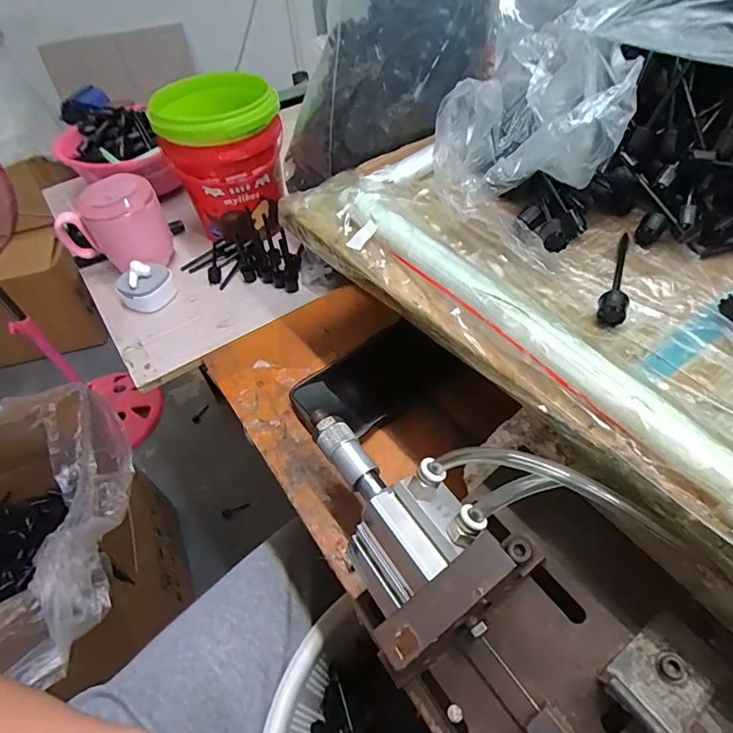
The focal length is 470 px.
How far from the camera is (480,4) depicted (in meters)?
0.406

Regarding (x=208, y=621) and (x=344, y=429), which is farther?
(x=208, y=621)

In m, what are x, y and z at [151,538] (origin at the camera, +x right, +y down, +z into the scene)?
(-0.390, 0.312, 0.845)

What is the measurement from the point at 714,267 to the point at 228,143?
43.7 centimetres

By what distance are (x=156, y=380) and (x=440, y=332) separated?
306 millimetres

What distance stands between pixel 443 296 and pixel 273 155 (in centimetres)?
34.3

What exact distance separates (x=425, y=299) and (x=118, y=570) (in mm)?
672

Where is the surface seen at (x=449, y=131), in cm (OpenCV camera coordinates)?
(5.0, -14.1, 28.0)

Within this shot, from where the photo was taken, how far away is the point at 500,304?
0.256m

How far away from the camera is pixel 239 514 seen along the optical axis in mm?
1122

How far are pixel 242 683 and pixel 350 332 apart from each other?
328 millimetres

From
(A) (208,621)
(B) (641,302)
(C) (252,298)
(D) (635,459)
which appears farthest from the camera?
(C) (252,298)

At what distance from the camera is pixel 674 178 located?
304 mm

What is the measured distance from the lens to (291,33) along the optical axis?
149.2 cm

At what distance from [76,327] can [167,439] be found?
53.1cm

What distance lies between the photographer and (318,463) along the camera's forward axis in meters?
0.372

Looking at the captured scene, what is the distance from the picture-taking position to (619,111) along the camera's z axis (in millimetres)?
250

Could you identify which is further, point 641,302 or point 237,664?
point 237,664

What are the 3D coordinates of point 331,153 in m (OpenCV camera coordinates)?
(-0.031, -0.192, 0.421)

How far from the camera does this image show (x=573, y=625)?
24.7 centimetres

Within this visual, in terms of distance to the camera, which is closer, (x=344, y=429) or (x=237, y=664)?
(x=344, y=429)

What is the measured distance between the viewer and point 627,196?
1.038 feet

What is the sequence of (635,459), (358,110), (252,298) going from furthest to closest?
(252,298) > (358,110) > (635,459)
